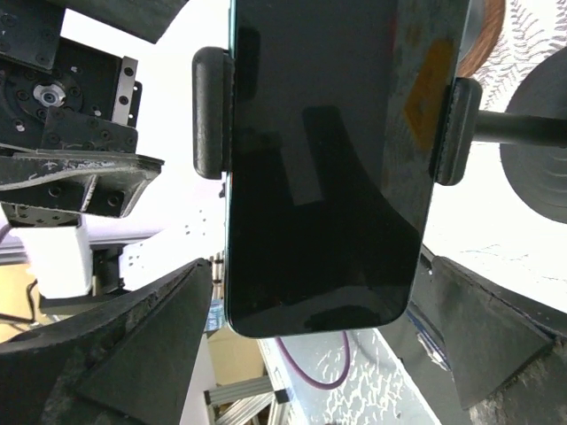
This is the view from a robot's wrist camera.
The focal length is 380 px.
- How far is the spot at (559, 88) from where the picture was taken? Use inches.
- 8.6 inches.
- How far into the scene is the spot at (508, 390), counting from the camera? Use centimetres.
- 8.2 centimetres.
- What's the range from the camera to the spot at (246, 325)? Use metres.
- 0.131 metres.
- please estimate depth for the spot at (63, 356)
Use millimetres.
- 69 millimetres.
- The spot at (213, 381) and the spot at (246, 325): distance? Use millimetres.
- 2467 millimetres.
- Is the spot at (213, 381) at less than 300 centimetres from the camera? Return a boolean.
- True
